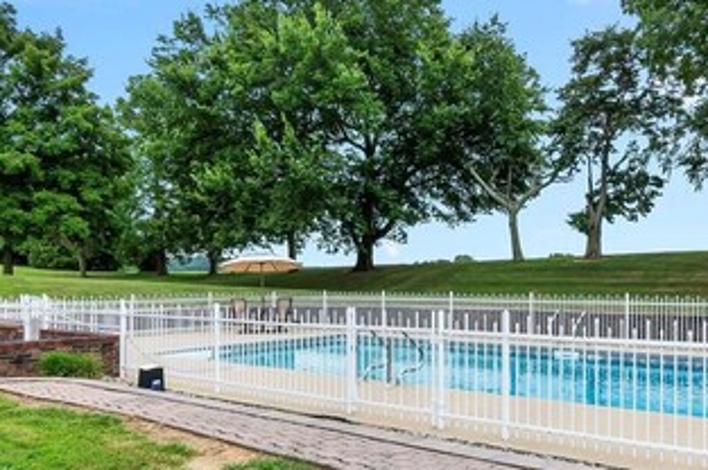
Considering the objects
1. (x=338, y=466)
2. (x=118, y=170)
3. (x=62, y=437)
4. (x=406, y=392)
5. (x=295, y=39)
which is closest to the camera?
(x=338, y=466)

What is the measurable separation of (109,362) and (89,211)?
25641 millimetres

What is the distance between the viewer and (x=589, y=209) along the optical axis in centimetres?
3549

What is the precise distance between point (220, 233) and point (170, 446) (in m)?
27.4

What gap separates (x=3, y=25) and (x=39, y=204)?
9.69m

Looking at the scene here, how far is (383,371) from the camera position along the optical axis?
10255mm

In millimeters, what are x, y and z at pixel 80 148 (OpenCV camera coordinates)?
(-12842, -3975, 35672)

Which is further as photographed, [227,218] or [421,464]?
[227,218]

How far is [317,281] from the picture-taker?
3446cm

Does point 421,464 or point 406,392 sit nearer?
point 421,464

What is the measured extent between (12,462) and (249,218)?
2629 cm

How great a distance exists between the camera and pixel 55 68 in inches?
1444

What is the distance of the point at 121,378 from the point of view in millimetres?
11213

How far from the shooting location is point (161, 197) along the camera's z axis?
116ft

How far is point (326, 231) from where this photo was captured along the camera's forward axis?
1386 inches

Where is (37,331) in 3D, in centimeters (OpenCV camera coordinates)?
(-613, 200, 1438)

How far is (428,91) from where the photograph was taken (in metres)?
31.8

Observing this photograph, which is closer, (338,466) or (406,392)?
(338,466)

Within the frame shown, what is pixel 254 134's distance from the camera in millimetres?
31331

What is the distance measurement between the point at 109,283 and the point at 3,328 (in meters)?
18.5

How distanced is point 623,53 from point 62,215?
27651mm

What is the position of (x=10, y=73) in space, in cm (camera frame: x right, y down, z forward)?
(-1578, -737, 3575)

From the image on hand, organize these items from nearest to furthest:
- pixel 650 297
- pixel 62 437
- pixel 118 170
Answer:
pixel 62 437, pixel 650 297, pixel 118 170
